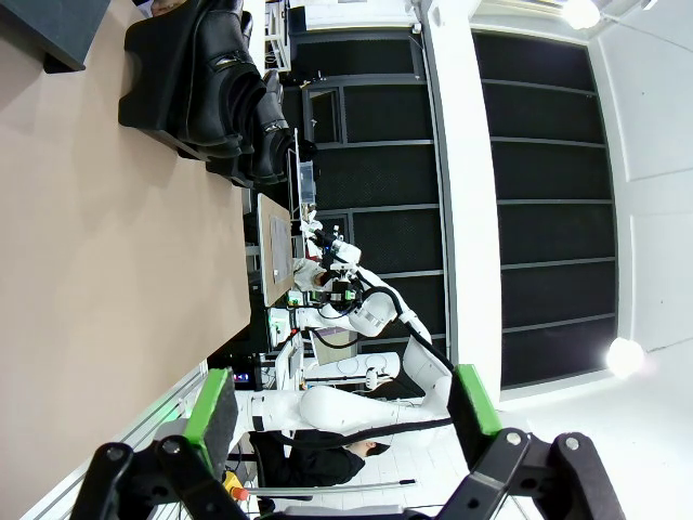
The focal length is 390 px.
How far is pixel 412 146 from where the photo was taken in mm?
4809

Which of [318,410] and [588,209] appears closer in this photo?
[318,410]

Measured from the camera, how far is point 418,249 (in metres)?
4.91

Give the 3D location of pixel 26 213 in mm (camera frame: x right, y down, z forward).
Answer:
(-287, -47, 268)

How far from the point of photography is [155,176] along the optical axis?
56.1 centimetres

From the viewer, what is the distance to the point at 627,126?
4.00 meters

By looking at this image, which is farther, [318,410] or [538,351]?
[538,351]

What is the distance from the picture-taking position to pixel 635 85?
3.67 m

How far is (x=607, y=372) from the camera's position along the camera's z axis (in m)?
4.65

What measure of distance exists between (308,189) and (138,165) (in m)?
4.05

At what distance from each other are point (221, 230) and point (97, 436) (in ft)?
2.11

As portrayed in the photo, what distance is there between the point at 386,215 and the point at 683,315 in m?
3.98

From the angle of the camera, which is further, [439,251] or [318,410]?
[439,251]

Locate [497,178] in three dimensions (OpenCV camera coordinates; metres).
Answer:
(1.883, -1.088, 4.532)

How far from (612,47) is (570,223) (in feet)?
8.66

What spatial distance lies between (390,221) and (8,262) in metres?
4.76

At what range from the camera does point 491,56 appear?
4.40 meters

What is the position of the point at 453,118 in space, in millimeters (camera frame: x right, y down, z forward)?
(1297, -1774, 4380)

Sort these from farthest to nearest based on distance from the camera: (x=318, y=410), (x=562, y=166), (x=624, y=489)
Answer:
1. (x=562, y=166)
2. (x=624, y=489)
3. (x=318, y=410)

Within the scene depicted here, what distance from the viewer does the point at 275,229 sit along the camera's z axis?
2283 mm

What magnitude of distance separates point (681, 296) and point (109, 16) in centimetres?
524.4

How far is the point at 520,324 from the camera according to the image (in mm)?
4670

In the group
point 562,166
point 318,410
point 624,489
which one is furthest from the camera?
point 562,166
